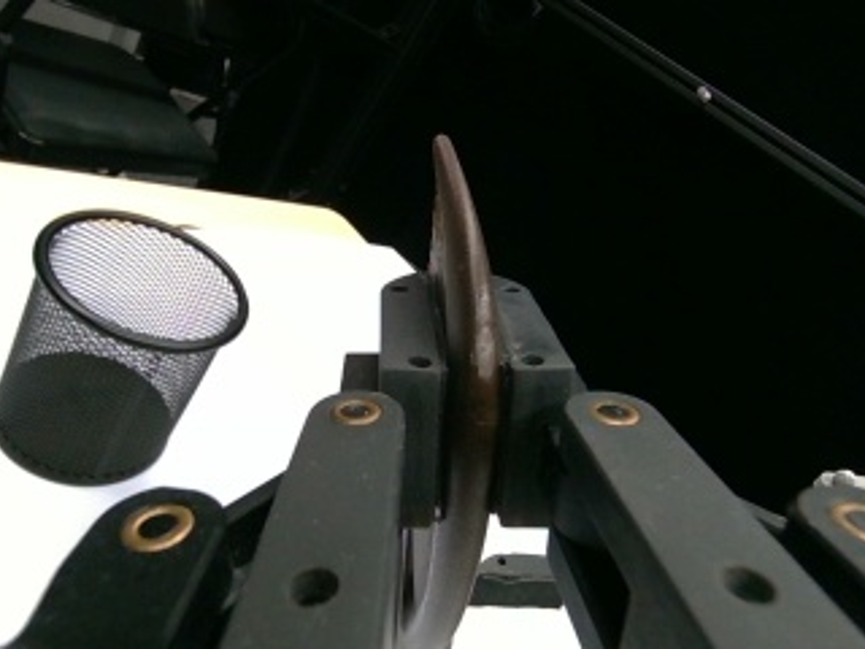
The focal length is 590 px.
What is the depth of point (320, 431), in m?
0.073
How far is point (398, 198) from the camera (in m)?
1.497
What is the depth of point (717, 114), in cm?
106.5
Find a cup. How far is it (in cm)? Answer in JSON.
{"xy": [139, 298], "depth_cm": 29.3}
